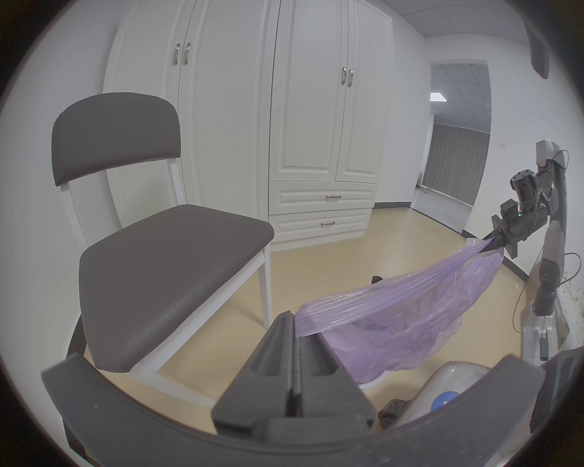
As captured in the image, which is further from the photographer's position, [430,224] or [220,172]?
[430,224]

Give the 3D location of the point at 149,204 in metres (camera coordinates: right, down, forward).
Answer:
(-0.671, -0.140, 0.576)

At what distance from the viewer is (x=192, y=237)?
0.920 feet

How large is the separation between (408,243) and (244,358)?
1.451 m

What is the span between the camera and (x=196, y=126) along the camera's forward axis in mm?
514

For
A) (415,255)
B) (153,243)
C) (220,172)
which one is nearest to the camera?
(153,243)

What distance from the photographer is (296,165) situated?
763 mm

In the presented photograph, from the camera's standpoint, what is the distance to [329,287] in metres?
0.760

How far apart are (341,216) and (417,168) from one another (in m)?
1.991

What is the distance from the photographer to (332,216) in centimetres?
101.1

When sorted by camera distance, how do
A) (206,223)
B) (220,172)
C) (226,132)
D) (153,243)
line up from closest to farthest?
(153,243) < (206,223) < (226,132) < (220,172)

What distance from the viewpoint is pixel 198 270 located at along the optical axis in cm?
20.7

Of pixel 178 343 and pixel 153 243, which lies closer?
pixel 178 343

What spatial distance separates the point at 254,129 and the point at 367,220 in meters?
1.003

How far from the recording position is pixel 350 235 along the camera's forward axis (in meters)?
1.176

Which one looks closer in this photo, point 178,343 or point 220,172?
point 178,343

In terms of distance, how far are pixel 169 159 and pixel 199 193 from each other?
26.9 cm

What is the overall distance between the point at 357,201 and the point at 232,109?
0.907m

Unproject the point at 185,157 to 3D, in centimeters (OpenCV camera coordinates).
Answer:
(-45.9, -33.3, 55.6)

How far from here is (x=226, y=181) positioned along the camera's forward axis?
67.9 cm

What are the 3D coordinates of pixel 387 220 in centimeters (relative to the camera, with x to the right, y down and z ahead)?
(107.1, -15.7, 160.7)

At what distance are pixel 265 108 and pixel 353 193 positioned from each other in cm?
71.6

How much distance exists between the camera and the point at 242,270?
0.990ft
